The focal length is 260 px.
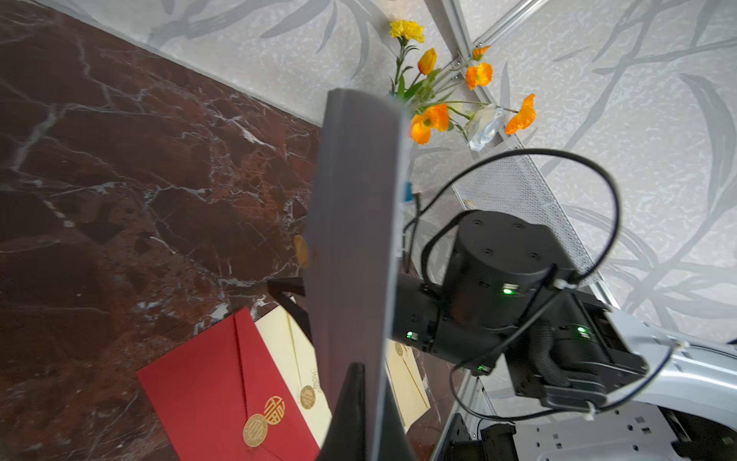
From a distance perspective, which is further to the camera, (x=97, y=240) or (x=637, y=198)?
(x=637, y=198)

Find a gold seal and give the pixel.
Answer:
[301,249]

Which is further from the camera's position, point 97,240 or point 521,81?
point 521,81

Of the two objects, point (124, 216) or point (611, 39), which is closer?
point (124, 216)

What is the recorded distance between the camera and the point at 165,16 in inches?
15.03

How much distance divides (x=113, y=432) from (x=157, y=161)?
0.258 meters

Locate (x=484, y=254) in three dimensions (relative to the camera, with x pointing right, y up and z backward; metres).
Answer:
(0.071, -0.014, -0.156)

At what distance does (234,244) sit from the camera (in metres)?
0.345

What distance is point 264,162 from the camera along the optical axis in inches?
18.13

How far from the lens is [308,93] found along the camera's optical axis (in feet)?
2.060

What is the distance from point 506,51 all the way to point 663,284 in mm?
645

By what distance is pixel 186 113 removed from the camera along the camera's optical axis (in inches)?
14.80

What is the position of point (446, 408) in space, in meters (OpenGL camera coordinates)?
(0.174, -0.366, -0.562)

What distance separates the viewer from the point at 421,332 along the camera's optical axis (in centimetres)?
21.0

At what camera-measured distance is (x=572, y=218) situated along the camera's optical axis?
64.3 cm

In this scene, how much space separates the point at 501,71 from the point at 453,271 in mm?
760

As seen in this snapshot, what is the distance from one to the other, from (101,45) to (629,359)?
2.025ft

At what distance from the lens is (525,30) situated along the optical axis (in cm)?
68.0
